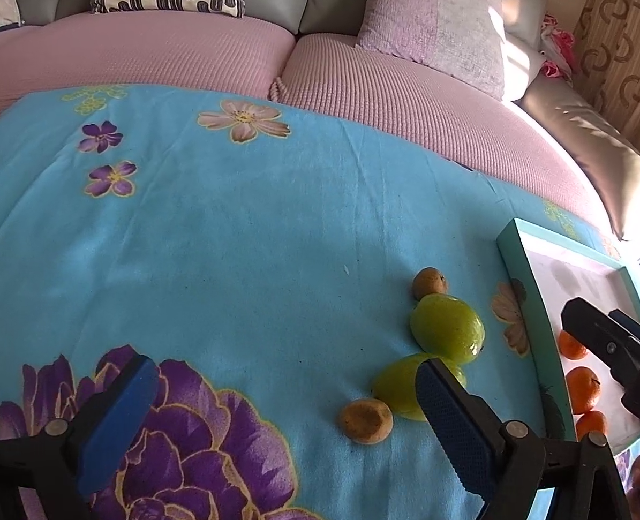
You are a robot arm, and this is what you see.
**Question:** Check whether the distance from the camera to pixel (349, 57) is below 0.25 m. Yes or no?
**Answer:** No.

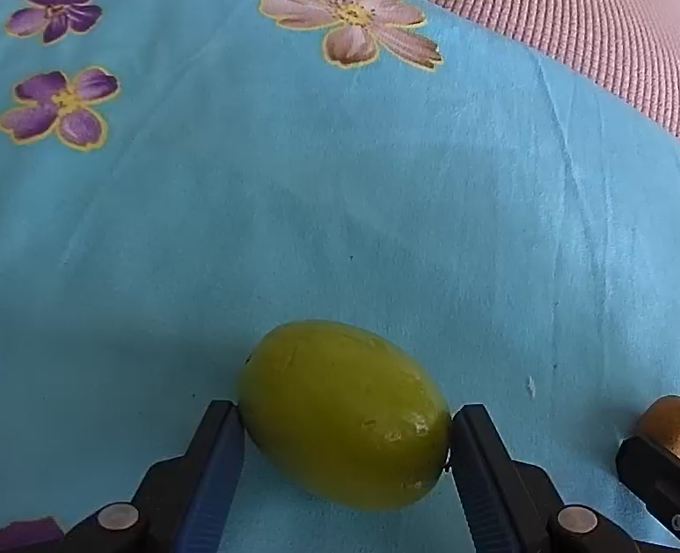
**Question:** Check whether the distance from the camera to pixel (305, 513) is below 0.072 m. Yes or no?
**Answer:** No.

